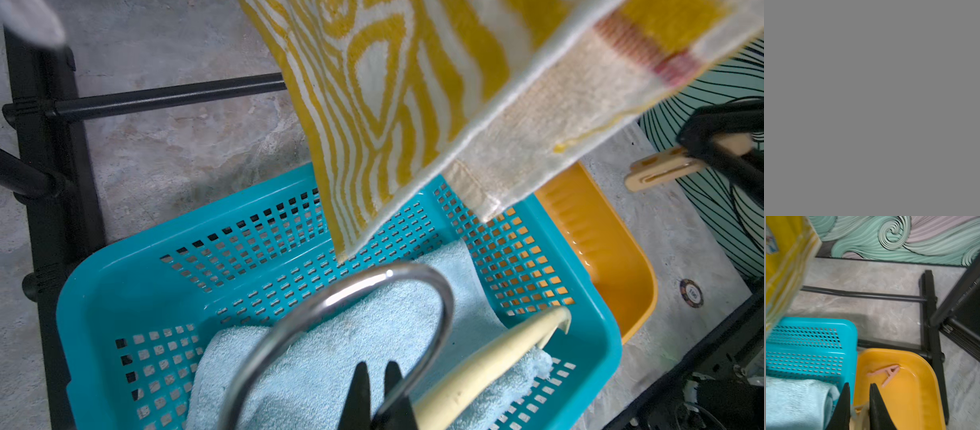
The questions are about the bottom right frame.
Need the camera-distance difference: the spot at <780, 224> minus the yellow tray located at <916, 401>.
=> -7.7 cm
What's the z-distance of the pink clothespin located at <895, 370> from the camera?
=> 29.5 cm
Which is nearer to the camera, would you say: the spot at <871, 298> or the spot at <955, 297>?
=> The spot at <955, 297>
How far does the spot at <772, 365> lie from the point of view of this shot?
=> 29.6 cm
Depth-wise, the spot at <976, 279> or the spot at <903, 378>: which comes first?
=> The spot at <976, 279>
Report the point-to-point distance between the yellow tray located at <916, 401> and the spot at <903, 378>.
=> 4.6 cm
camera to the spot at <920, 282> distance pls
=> 42.9 cm
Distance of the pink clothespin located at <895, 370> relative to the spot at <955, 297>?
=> 18.7 cm
